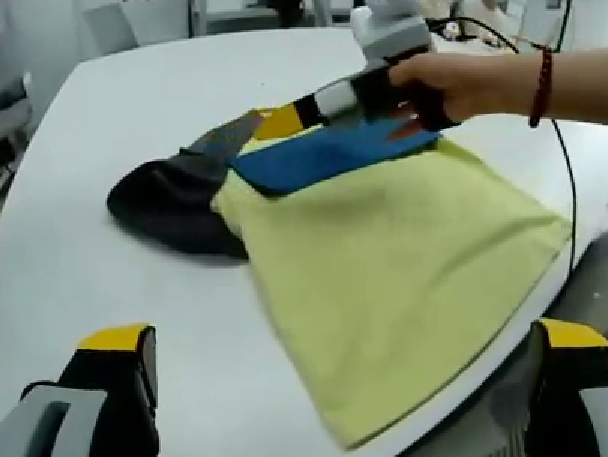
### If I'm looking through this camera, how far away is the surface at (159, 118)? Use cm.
about 46.7 cm

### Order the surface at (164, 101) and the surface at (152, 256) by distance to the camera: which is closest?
the surface at (152, 256)

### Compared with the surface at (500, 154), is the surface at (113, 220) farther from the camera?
no

